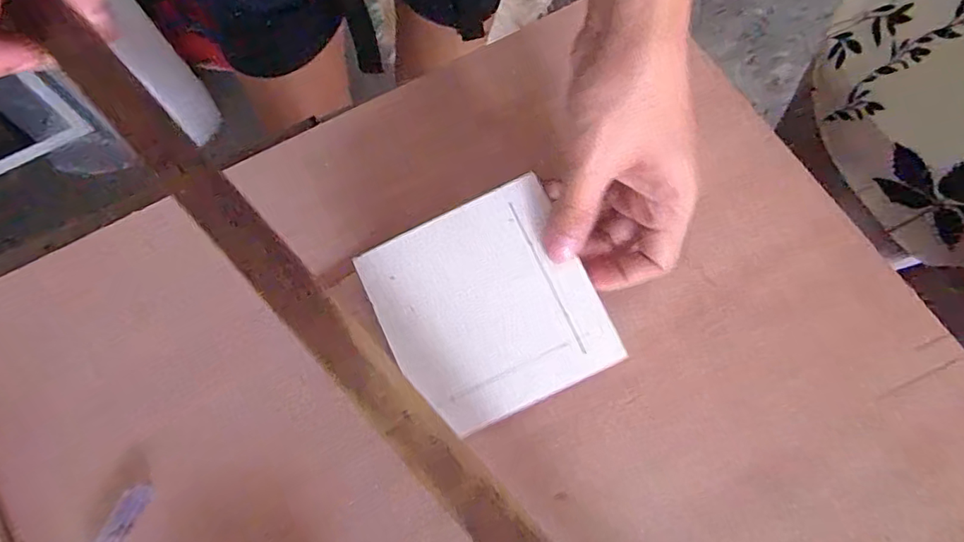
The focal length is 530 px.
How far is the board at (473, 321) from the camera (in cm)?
28.7
